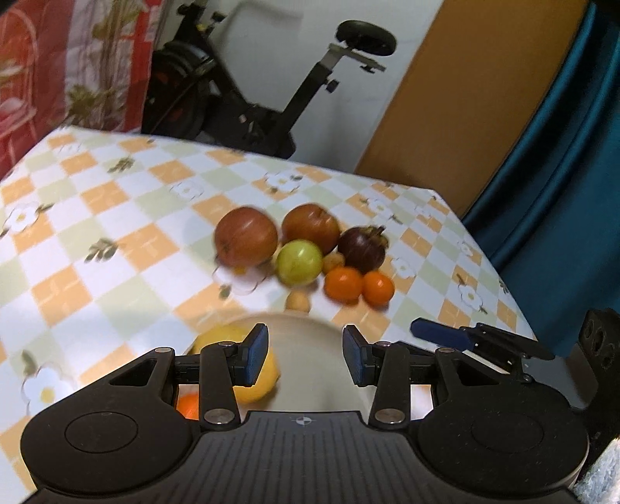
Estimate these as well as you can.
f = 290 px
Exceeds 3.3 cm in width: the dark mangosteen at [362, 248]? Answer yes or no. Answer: Yes.
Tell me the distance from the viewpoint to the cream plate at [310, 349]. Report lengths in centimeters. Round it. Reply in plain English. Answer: From the viewpoint of this photo, the cream plate at [310, 349] is 25 cm away.
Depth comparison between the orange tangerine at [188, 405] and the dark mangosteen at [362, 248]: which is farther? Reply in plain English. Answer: In this photo, of the orange tangerine at [188, 405] and the dark mangosteen at [362, 248], the more distant one is the dark mangosteen.
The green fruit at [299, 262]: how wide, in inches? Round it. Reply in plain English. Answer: To fit around the green fruit at [299, 262], the fingers should spread 2 in.
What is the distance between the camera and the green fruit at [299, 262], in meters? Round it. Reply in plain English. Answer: The camera is separated from the green fruit at [299, 262] by 0.28 m.
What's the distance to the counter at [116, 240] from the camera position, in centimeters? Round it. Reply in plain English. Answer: Relative to the camera, the counter at [116, 240] sits at a depth of 26 cm.
